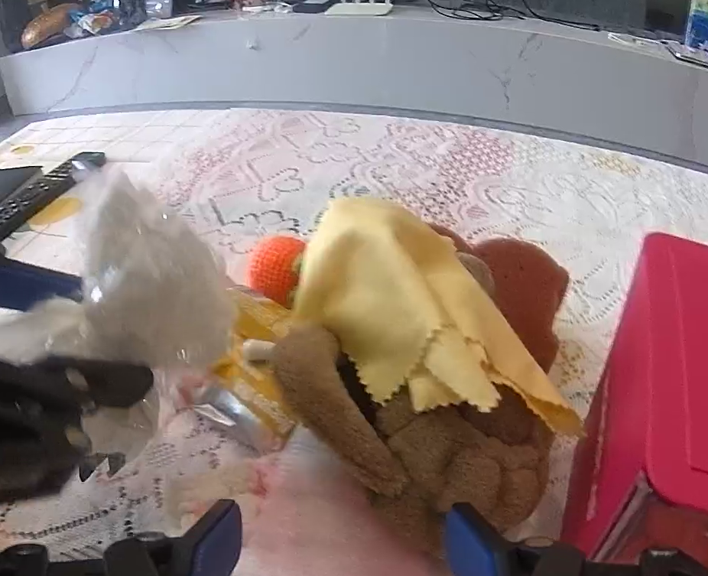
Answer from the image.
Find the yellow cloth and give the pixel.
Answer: (392, 291)
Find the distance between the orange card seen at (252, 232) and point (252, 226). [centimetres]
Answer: I don't see the orange card anywhere in the frame.
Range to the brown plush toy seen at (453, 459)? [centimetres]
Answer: 18.3 cm
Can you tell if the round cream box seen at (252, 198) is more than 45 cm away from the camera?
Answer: I'd need a view that shows the round cream box, and this one doesn't.
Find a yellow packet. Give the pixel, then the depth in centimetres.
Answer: (254, 398), 24.4 cm
